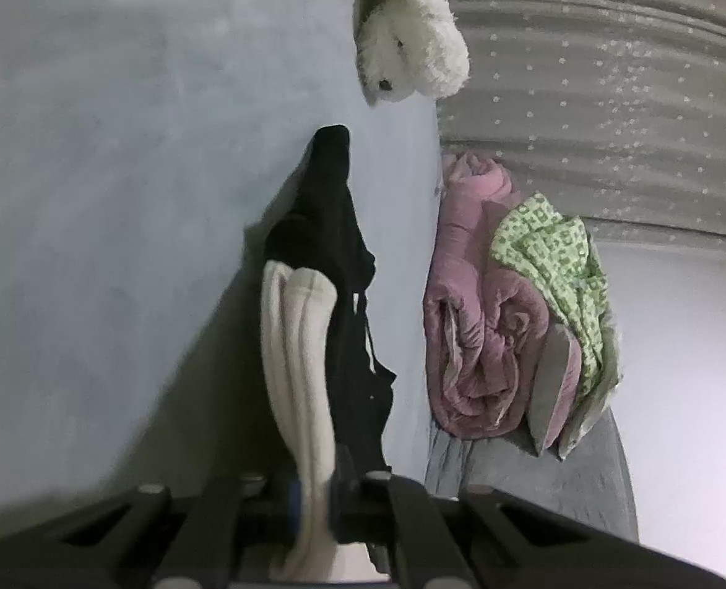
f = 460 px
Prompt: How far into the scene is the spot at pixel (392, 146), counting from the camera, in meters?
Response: 0.583 m

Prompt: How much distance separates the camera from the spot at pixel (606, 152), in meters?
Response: 2.071 m

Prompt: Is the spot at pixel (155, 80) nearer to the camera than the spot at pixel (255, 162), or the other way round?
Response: the spot at pixel (155, 80)

